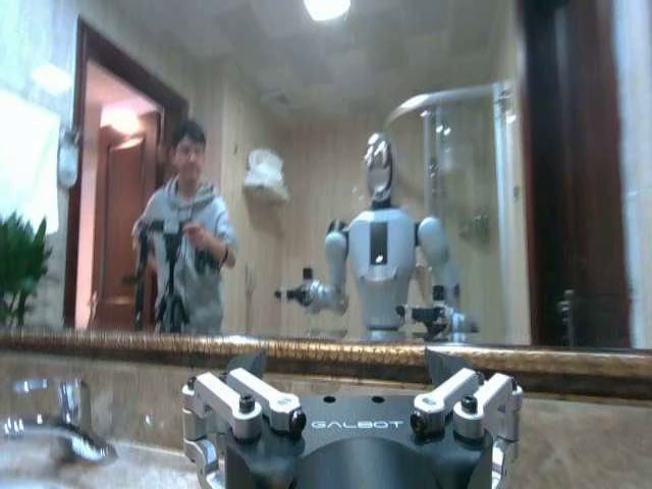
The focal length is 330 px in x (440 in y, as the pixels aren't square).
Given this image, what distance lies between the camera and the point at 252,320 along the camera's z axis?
2.334 metres

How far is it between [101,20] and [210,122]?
65.4 centimetres

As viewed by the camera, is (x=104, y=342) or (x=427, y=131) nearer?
(x=104, y=342)

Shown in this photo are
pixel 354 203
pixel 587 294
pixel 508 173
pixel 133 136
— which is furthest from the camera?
pixel 354 203

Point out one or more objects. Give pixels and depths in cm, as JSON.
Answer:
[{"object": "faucet", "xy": [51, 428], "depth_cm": 60.6}]

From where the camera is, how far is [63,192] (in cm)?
147.9

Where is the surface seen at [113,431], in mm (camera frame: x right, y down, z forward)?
(-458, 286, 707)

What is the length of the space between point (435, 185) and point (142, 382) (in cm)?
213.4

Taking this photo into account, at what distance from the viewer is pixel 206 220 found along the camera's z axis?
167.0 cm

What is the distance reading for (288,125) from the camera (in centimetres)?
279.2

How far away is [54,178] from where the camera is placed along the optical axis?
4.704 ft

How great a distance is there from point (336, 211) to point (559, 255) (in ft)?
5.320

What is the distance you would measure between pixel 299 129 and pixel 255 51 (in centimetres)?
74.3

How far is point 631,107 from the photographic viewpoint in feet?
2.382

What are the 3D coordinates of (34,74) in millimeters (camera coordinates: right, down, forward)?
(-1229, -558, 1386)

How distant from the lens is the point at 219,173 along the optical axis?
2.071 m

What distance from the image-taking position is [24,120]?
134.6 cm

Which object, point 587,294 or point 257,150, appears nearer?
point 587,294
